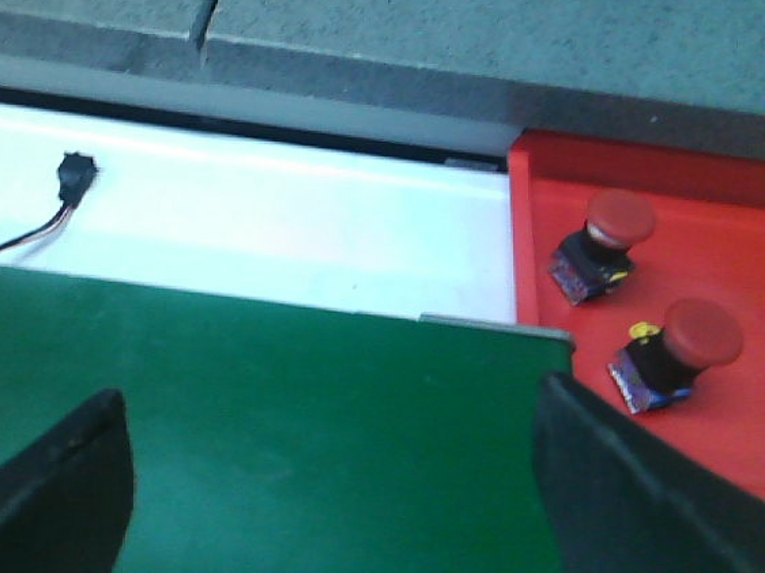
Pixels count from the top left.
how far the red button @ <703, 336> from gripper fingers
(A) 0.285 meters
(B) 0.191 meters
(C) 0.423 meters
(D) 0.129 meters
(A) 0.285 meters
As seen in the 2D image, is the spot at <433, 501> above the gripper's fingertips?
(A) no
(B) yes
(A) no
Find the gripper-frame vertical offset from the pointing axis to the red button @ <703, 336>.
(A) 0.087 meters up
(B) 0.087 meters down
(B) 0.087 meters down
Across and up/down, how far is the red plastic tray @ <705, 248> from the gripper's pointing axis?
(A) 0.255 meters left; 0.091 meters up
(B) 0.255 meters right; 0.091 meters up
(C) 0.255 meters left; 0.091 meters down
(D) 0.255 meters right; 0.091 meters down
(D) 0.255 meters right; 0.091 meters down
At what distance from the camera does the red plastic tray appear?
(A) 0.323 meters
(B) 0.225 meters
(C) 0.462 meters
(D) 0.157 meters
(C) 0.462 meters
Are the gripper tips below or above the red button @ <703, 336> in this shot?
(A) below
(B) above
(A) below
